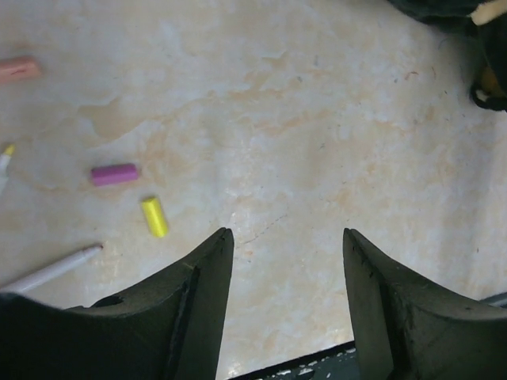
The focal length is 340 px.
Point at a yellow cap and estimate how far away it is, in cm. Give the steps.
Position in the image: (151, 207)
Opposite edges: (148, 198), (161, 236)
Apparent size = sqrt((161 - 148)^2 + (236 - 198)^2) = 40 px
Actual size ≈ 3.2 cm
Depth = focal length * actual size / apparent size = 340 * 3.2 / 40 = 27.2 cm
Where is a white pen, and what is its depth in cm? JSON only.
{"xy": [62, 265], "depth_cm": 24.5}
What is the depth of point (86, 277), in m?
0.256
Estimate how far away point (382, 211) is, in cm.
40.0
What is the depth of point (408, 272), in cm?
9.2
